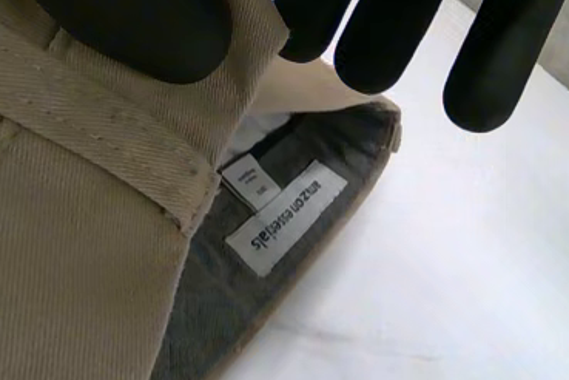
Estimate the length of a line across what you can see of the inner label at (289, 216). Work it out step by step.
True size ≈ 1.7 cm
Edge pixels: (273, 200), (305, 232)
Apparent size = √((305 − 273)² + (232 − 200)²) = 45 px
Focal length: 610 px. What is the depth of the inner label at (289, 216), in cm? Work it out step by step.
Depth = focal length × true size ÷ apparent size = 610 × 1.7 ÷ 45 = 23.0 cm
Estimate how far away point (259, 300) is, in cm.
19.5
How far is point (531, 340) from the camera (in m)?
0.26
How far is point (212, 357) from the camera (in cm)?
17.1
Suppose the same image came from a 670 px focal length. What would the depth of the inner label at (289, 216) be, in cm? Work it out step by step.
Depth = focal length × true size ÷ apparent size = 670 × 1.7 ÷ 45 = 25.3 cm
